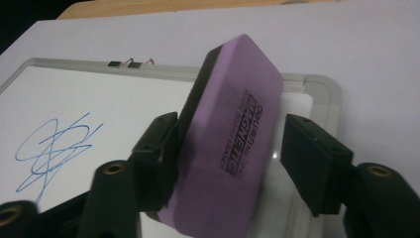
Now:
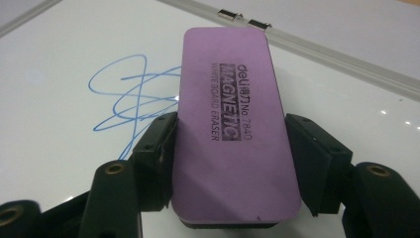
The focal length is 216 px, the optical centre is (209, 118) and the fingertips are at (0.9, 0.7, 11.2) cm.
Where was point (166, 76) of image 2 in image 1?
[71, 129]
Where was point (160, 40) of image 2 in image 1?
[68, 101]
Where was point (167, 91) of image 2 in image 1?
[70, 141]
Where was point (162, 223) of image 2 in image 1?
out of view
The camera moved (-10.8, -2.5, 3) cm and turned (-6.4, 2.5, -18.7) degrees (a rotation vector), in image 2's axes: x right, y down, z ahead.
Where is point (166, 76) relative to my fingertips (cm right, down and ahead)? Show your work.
Match in image 1: (71, 129)
Lens distortion: small
With the camera's turn undone = (71, 129) rotated by (6.4, -2.5, 18.7) degrees = (64, 57)
Shift in x = 64 - 166 = -102 px
Pixels from centre = 64 - 209 = -145 px
Depth = (focal length * move right - pixels from centre * move ahead) / shift = (216 * (-10.8) - (-145) * 3) / (-102) = (-2332.8 - (-435)) / (-102) = -1897.8 / (-102) = 18.6 cm
Right of the camera = (x - centre x) * depth / focal length = (166 - 209) * 18.6 / 216 = -3.7 cm
Down from the camera = (y - centre y) * depth / focal length = (76 - 118) * 18.6 / 216 = -3.6 cm
From the fingertips = (right, down, depth) - fingertips = (-3.7, -3.6, 18.6) - (0.9, 0.7, 11.2) = (-4.6, -4.3, 7.4) cm
Would the fingertips close on that exact spot? no
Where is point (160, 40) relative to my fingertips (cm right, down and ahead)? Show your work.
Match in image 1: (68, 101)
Lens distortion: small
With the camera's turn undone = (68, 101) rotated by (6.4, -2.5, 18.7) degrees = (68, 27)
Shift in x = 68 - 160 = -92 px
Pixels from centre = 68 - 209 = -141 px
Depth = (focal length * move right - pixels from centre * move ahead) / shift = (216 * (-10.8) - (-141) * 3) / (-92) = (-2332.8 - (-423)) / (-92) = -1909.8 / (-92) = 20.8 cm
Right of the camera = (x - centre x) * depth / focal length = (160 - 209) * 20.8 / 216 = -4.7 cm
Down from the camera = (y - centre y) * depth / focal length = (40 - 118) * 20.8 / 216 = -7.5 cm
From the fingertips = (right, down, depth) - fingertips = (-4.7, -7.5, 20.8) - (0.9, 0.7, 11.2) = (-5.6, -8.2, 9.6) cm
Would the fingertips close on that exact spot? no
